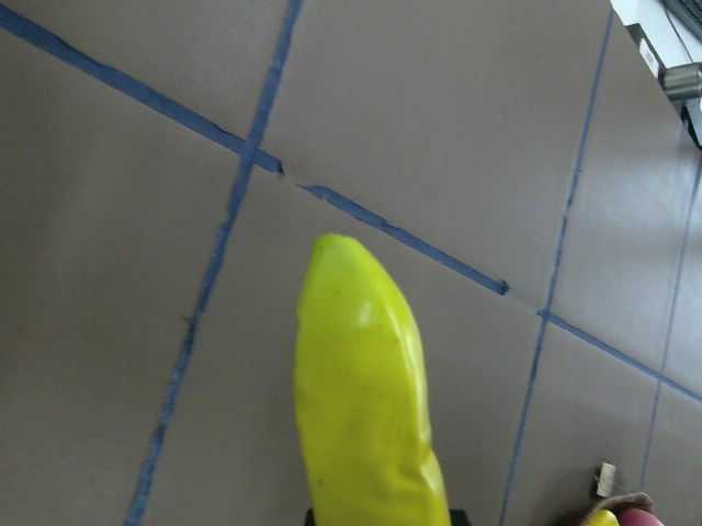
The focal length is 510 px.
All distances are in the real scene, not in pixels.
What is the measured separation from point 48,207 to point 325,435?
204 mm

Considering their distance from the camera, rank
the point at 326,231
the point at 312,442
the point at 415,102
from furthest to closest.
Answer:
the point at 415,102
the point at 326,231
the point at 312,442

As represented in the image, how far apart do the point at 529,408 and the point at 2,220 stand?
516mm

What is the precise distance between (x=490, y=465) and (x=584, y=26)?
502 millimetres

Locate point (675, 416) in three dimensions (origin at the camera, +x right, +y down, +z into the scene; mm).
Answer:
(570, 266, 895)

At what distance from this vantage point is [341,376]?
11.9 centimetres

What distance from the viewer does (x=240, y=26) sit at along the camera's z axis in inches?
12.16

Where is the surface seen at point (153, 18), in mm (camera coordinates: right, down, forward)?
(-107, -134, 275)

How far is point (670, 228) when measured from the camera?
82.3cm

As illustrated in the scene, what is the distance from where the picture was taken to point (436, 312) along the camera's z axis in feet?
1.468

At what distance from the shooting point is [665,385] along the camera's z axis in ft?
2.794

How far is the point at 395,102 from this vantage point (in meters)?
0.398

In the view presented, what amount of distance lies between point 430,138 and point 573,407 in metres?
0.406

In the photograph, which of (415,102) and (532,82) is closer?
(415,102)

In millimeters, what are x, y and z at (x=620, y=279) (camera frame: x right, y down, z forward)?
(369, 19, 701)

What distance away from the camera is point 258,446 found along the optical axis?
1.104ft

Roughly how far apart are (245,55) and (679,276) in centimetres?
84.6

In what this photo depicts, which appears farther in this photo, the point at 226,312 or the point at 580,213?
the point at 580,213

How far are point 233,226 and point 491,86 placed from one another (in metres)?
0.300

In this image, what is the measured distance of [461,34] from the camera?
446mm

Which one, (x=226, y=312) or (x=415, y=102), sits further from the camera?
(x=415, y=102)

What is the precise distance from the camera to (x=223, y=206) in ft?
1.015

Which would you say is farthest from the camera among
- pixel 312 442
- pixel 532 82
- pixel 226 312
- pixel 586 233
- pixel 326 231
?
pixel 586 233
